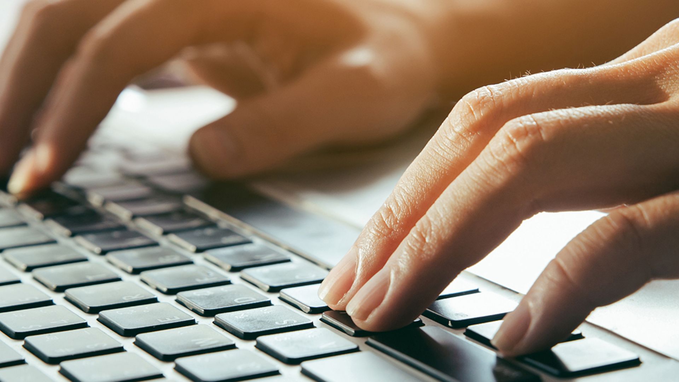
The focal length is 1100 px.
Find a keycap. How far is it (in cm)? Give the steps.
Position in the image: (581, 358)
Edges: (520, 359), (638, 357)
Apparent span = √((638 − 520)² + (359 − 357)²) = 118 px
True span ≈ 1.8 cm
Distance from the camera = focal length × true span ÷ apparent span = 1100 × 1.8 ÷ 118 = 16.8 cm
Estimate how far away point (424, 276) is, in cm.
17.7
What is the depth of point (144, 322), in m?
0.178
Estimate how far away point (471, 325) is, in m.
0.179
